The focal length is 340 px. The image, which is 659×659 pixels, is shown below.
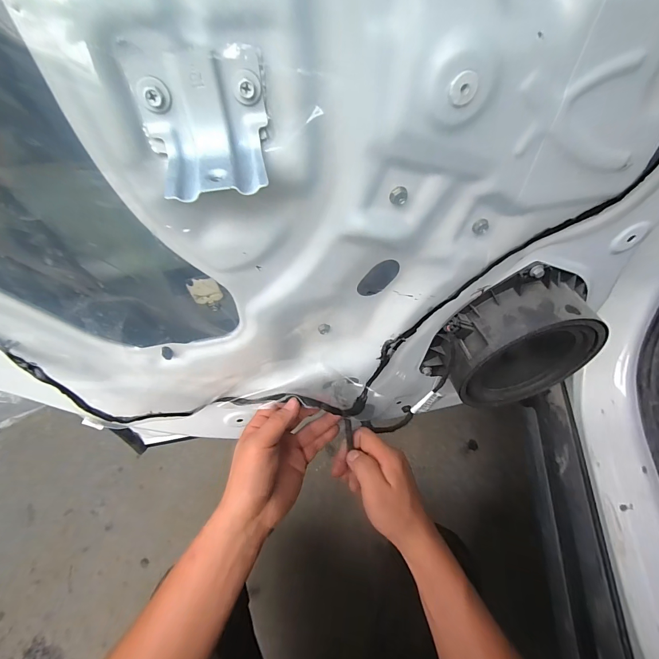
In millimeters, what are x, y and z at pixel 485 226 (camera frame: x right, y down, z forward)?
(126, -84, 274)

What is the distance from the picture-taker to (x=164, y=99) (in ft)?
0.560

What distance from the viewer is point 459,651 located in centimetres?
29.8

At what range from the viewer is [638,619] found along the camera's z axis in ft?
1.218

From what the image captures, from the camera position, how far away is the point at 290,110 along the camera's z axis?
18.9 centimetres

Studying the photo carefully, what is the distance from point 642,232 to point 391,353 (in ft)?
0.836

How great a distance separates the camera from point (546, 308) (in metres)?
0.307

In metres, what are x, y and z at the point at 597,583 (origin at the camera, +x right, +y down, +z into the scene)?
(0.335, 0.317, 0.422)

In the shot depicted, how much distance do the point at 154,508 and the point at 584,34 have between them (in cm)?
111.8

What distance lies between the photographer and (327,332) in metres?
0.365

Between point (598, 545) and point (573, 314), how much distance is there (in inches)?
13.96

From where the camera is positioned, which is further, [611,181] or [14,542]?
[14,542]

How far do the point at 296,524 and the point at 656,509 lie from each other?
677mm

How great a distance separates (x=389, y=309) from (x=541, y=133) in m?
0.186

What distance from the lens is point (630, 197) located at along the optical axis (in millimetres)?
273

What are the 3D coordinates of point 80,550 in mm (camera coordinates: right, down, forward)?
(-597, 531, 808)

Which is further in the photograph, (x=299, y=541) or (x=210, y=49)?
(x=299, y=541)

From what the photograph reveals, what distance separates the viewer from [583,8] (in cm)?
17.1

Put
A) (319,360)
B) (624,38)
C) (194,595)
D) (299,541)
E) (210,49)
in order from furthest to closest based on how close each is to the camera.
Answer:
(299,541) → (319,360) → (194,595) → (624,38) → (210,49)

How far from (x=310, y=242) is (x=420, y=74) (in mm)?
126

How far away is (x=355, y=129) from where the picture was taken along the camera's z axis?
0.199 metres

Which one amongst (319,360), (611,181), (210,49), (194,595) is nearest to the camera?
(210,49)

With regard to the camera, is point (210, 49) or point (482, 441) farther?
point (482, 441)
